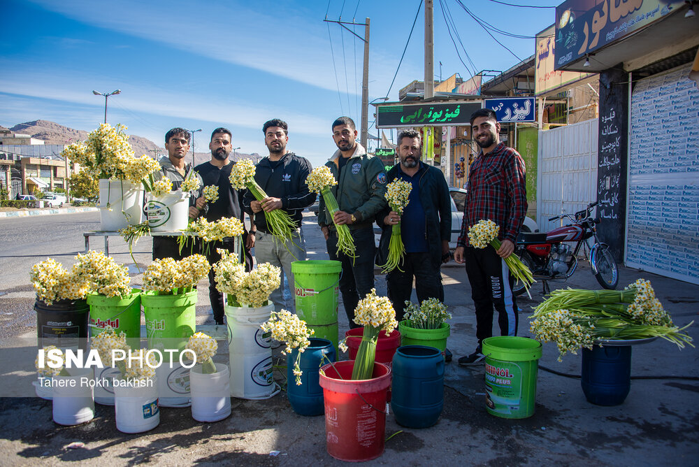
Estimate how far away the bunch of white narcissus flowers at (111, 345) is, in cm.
305.5
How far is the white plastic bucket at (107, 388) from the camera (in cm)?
356.2
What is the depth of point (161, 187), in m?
3.943
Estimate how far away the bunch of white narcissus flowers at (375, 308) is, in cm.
295.1
